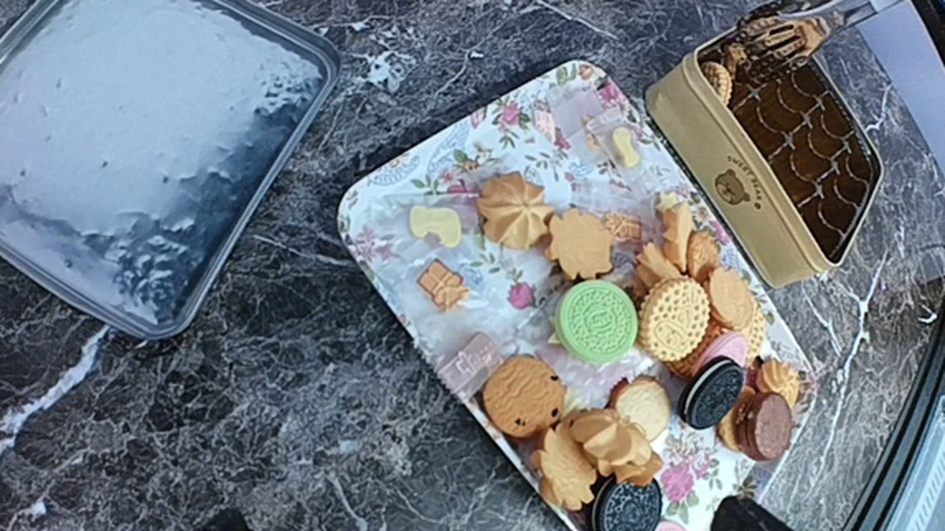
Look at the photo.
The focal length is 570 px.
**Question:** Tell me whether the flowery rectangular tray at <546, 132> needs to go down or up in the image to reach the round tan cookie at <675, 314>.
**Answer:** Down.

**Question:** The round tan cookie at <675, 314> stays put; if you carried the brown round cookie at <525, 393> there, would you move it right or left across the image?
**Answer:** Right.

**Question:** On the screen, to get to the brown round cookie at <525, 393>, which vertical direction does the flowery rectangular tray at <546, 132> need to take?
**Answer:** Down.

